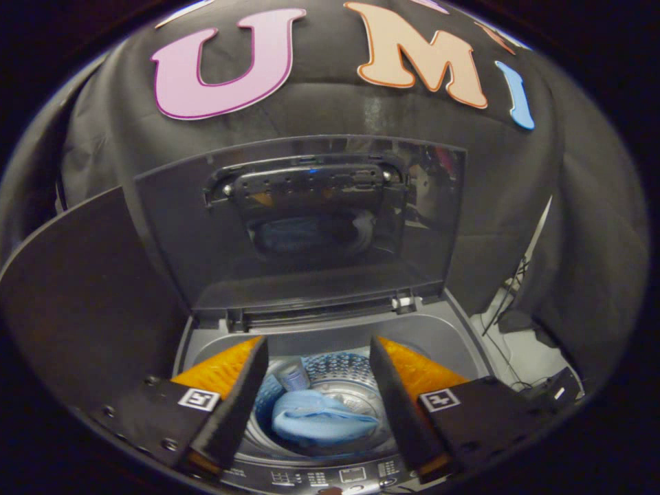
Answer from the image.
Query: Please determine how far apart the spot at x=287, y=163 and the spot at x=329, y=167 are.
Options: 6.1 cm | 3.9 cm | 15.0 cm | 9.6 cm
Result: 3.9 cm
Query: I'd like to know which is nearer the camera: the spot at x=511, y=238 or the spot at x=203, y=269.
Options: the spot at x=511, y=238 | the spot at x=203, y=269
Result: the spot at x=203, y=269
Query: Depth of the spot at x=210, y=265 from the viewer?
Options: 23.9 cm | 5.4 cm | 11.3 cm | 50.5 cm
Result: 23.9 cm
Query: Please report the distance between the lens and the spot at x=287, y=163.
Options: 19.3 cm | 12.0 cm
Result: 19.3 cm
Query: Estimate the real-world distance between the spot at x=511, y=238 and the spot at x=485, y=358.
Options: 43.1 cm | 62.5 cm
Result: 62.5 cm
